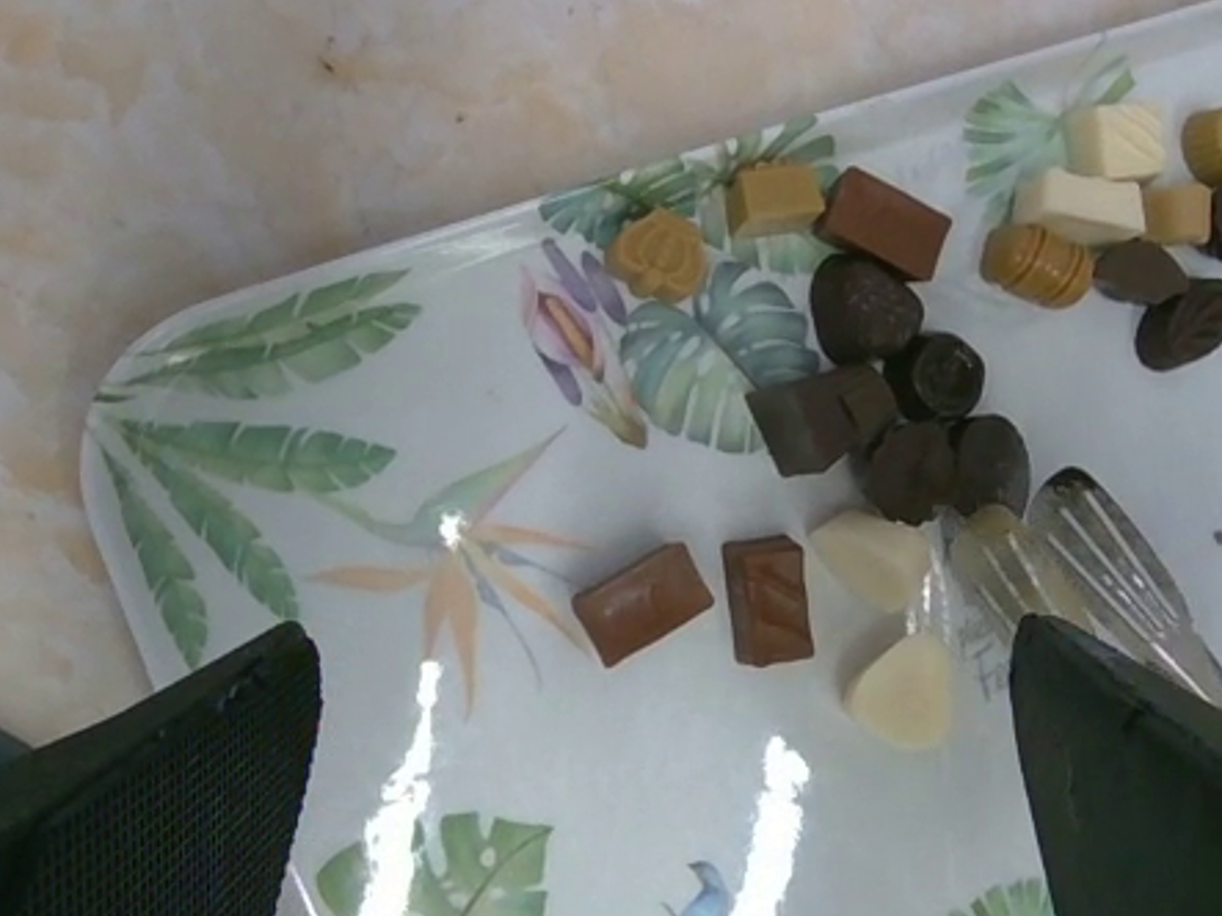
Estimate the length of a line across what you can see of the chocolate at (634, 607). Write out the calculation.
Physical span ≈ 3.4 cm
Endpoints: (588, 634), (696, 573)
Span in pixels = sqrt((696 - 588)^2 + (634 - 573)^2) = 124 px
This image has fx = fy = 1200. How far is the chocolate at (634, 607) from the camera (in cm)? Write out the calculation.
Depth = focal length * physical span / span in pixels = 1200 * 3.4 / 124 = 32.9 cm
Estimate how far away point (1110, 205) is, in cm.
36.1
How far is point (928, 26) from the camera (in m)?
0.37
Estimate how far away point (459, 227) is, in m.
0.32
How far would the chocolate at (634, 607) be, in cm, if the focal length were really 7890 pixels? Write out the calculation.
Depth = focal length * physical span / span in pixels = 7890 * 3.4 / 124 = 216.3 cm
